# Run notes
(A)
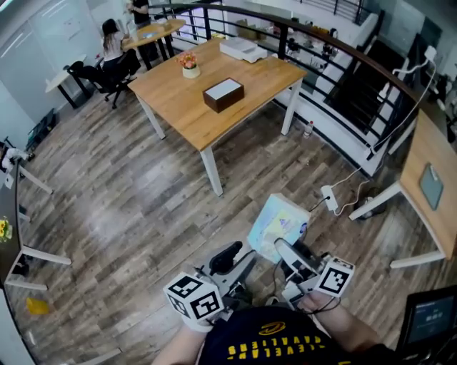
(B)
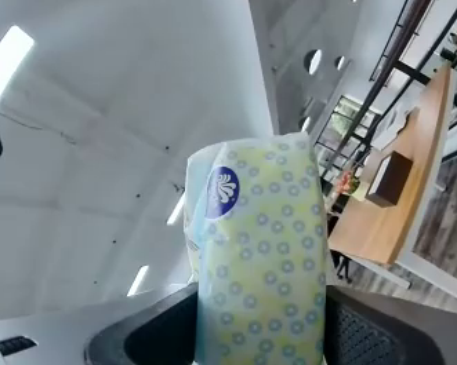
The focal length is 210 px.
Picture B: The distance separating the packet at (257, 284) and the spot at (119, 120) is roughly 3.29 m.
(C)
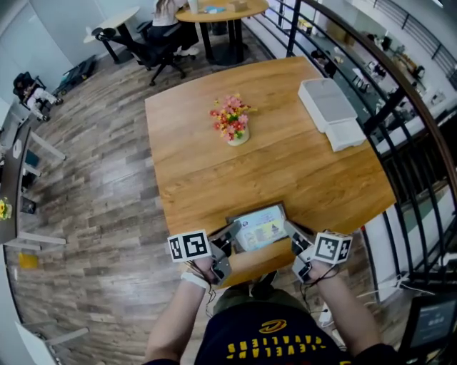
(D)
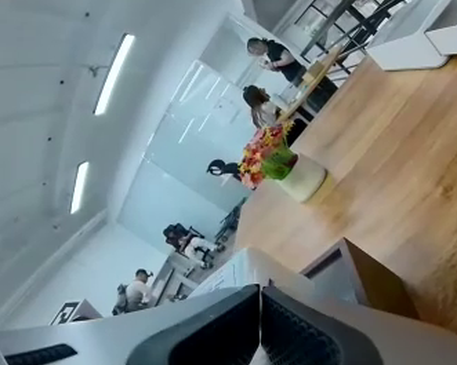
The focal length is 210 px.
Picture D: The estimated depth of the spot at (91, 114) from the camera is 3.40 m.
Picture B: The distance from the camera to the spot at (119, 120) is 2.82 m.
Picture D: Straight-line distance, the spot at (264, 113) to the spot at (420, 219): 1.97 m.
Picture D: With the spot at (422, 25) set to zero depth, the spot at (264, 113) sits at 1.78 m.
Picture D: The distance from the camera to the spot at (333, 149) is 0.48 m.
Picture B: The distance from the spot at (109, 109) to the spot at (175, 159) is 1.71 m.
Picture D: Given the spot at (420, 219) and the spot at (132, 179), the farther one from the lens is the spot at (132, 179).
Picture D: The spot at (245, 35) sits 2.95 m from the camera.
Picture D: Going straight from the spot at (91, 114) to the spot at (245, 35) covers 2.94 m.
